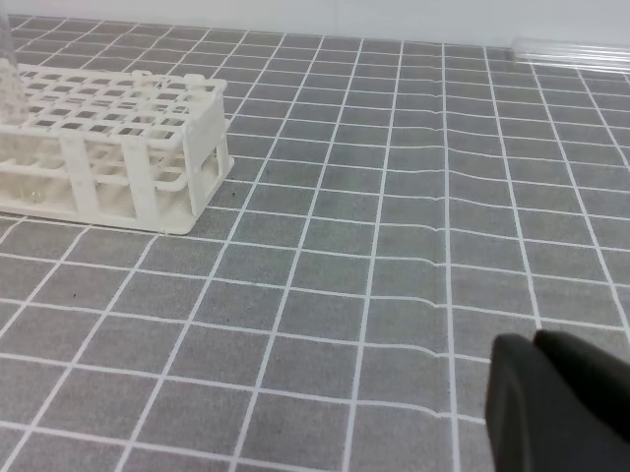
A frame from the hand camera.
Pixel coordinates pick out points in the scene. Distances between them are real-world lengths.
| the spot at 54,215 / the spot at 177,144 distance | 4 in |
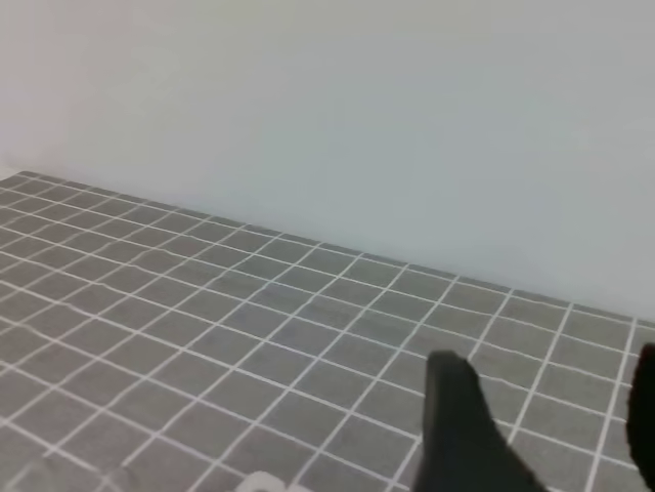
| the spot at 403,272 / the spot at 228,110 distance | 9 in |
